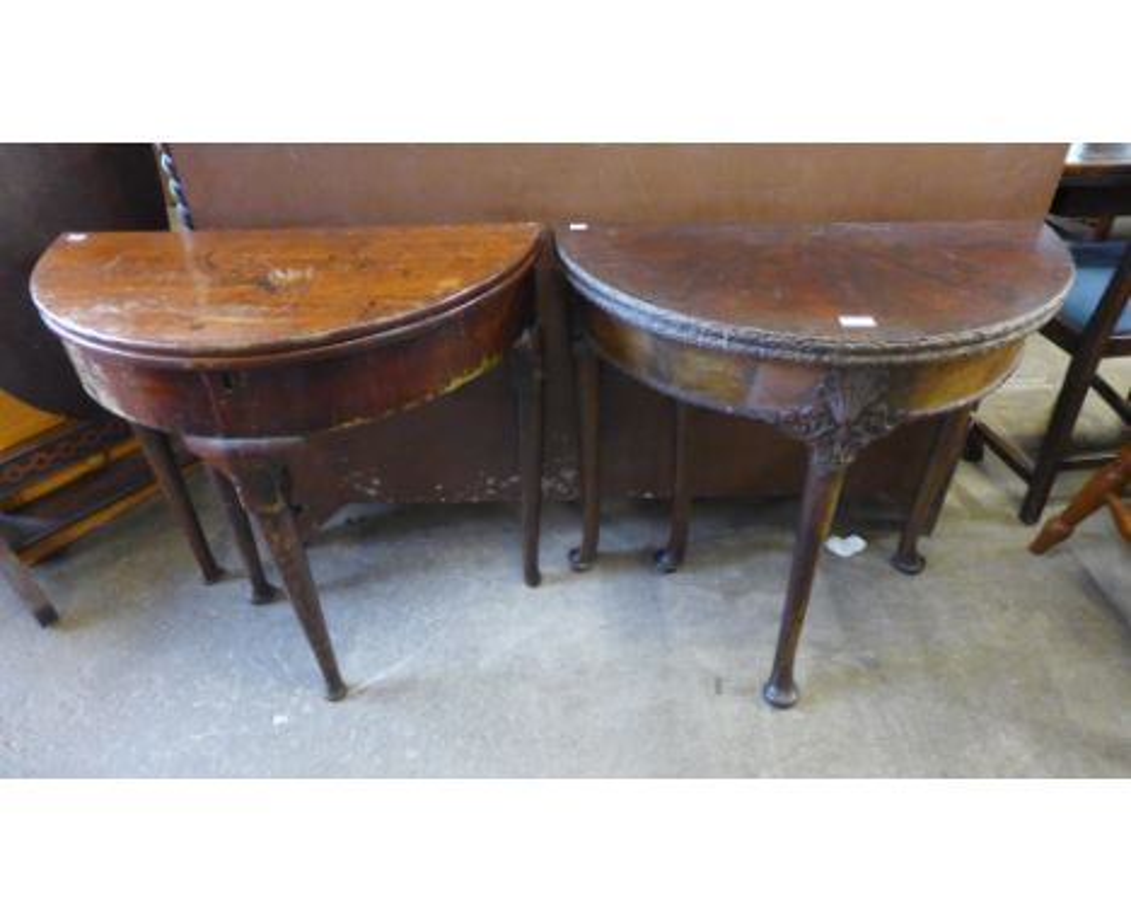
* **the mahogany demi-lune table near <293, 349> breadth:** 75 centimetres
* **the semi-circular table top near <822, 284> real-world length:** 78 centimetres
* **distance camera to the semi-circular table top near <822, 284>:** 151 centimetres
